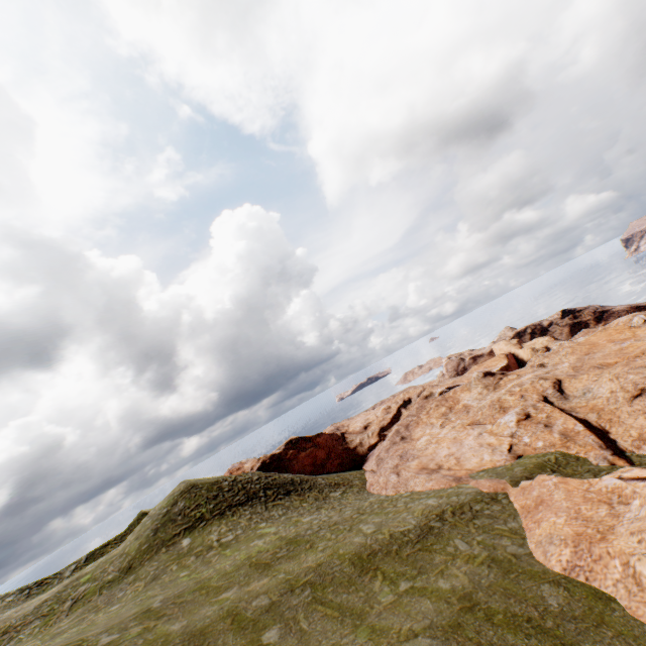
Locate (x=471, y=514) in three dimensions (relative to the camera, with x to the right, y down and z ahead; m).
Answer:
(9.18, 11.79, 19.91)

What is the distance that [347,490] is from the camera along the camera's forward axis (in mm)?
36656

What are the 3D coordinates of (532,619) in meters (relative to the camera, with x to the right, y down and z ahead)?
(7.16, 10.13, 11.05)

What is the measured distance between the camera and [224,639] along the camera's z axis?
13.8 m

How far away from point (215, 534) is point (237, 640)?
61.2ft

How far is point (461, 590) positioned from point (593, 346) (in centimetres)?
4134

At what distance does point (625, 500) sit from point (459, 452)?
61.8 ft

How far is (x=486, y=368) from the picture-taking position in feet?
236

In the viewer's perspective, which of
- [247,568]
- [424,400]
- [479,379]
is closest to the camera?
[247,568]

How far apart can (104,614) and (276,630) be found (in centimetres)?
1690

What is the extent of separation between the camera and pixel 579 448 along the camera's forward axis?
993 inches

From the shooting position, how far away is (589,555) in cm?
1294

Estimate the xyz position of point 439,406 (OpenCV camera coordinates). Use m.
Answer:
(19.48, 13.91, 53.97)

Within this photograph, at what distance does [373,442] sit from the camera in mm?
61406

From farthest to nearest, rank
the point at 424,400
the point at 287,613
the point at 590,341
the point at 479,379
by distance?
the point at 424,400 > the point at 479,379 > the point at 590,341 > the point at 287,613

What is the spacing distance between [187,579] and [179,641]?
969 cm

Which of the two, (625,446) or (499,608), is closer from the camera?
(499,608)

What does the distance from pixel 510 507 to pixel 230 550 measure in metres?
21.0

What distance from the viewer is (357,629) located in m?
12.5

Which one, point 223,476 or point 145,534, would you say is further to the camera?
point 223,476

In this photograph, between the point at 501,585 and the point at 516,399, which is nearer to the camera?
the point at 501,585

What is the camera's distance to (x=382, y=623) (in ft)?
40.7

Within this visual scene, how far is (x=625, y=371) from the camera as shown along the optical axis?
2900 centimetres
